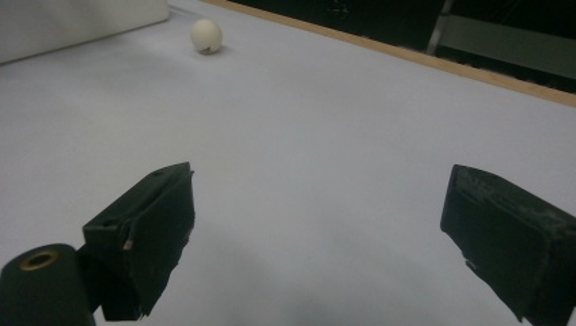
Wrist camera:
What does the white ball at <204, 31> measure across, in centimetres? It's about 3.8 centimetres across.
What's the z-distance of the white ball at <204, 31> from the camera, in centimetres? Somewhere near 35.8 centimetres.
